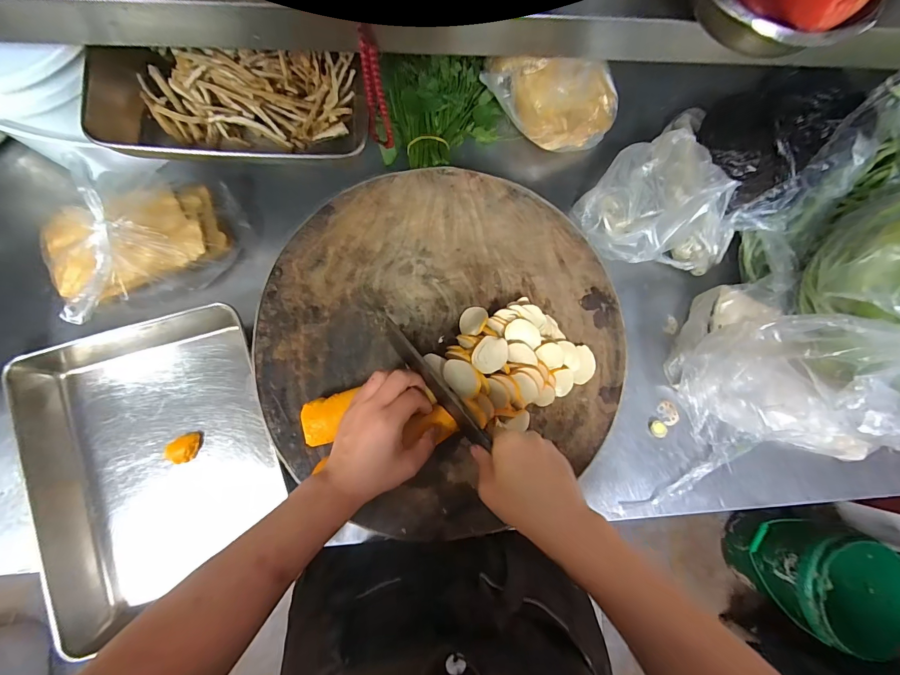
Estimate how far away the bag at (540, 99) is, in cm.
59.9
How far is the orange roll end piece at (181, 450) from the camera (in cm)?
52.0
